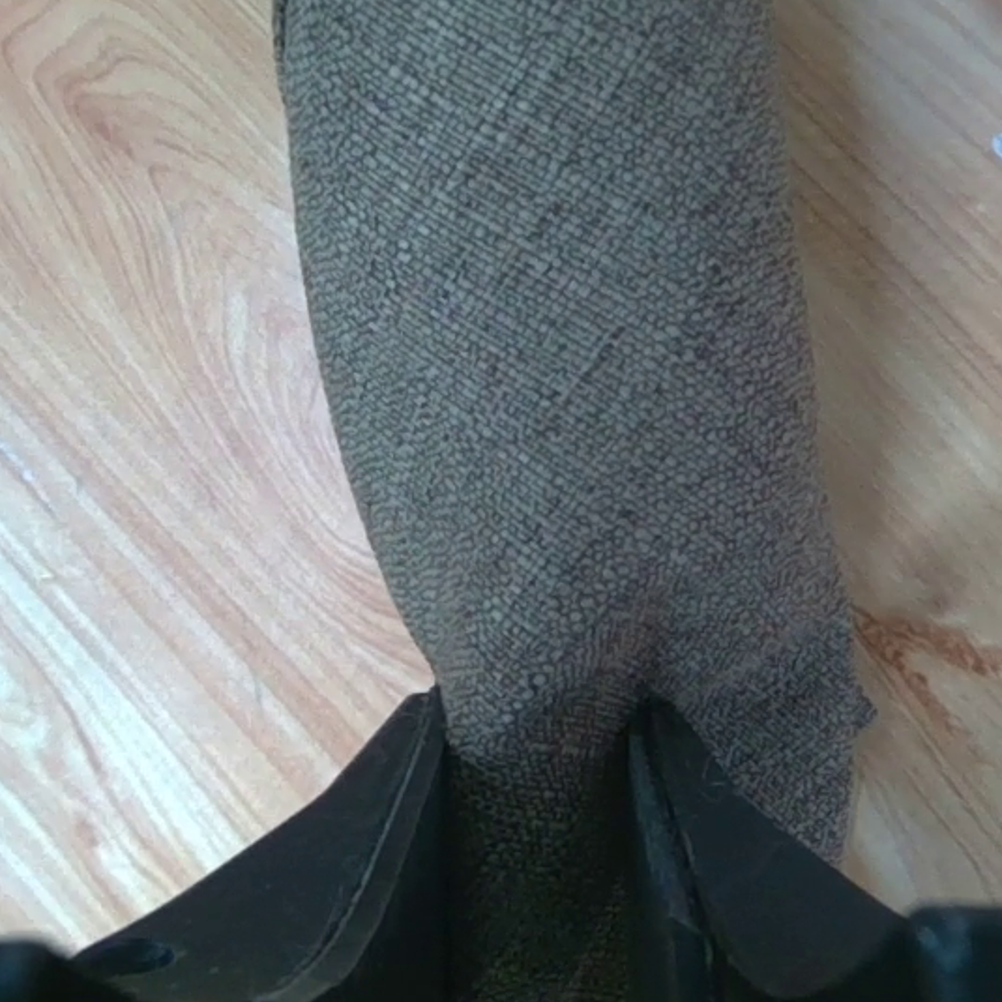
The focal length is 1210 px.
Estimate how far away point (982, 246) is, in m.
0.139
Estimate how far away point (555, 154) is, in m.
0.116
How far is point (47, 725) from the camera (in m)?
0.208
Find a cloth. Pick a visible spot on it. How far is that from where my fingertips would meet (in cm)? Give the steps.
Where the fingertips would meet: at (530, 725), depth ~ 14.9 cm
Cloth: at (521, 58), depth ~ 11.4 cm
Ahead = object depth - fingertip depth = 11.4 - 14.9 = -3.5 cm
Right of the fingertips ~ -0.1 cm
Down from the fingertips ~ -6.7 cm
Straight-line distance = sqrt(ahead**2 + right**2 + down**2) = sqrt((-3.5)**2 + (-0.1)**2 + (-6.7)**2) = 7.6 cm
